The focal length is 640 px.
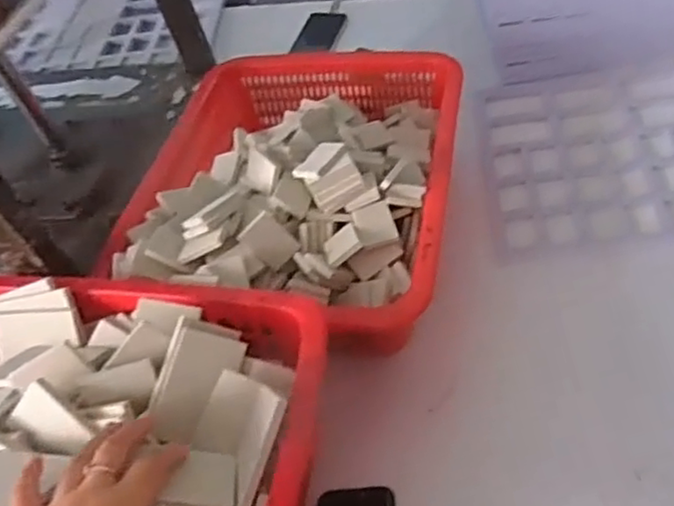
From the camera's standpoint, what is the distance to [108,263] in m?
0.720

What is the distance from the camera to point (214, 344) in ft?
1.830

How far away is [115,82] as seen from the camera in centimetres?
108.6

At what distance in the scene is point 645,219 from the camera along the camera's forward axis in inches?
30.54

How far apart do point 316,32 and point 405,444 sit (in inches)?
32.23

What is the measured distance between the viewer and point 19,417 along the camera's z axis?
551mm

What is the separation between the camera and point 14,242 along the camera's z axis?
668 mm

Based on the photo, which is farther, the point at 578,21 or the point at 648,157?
the point at 578,21

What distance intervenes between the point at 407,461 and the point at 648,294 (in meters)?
0.316

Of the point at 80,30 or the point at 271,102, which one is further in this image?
the point at 80,30

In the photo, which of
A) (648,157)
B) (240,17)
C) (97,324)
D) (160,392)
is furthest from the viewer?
(240,17)

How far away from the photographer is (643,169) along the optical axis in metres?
0.809

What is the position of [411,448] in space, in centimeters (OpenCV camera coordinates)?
(7.7, 19.8, 65.1)

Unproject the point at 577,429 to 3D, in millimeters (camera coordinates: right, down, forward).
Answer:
(244, 179, 625)

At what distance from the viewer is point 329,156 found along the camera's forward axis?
68.9 cm

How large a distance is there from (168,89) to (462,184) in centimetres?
48.0

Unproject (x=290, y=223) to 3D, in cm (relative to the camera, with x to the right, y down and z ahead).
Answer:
(-4.6, -3.2, 70.2)

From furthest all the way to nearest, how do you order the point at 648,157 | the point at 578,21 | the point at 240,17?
the point at 240,17 → the point at 578,21 → the point at 648,157

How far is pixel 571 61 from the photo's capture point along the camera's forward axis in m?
0.956

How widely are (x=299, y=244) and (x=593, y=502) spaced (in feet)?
1.269

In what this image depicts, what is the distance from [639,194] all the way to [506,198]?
175 millimetres

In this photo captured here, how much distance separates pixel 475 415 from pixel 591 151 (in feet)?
1.388

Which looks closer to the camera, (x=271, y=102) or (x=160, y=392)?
(x=160, y=392)
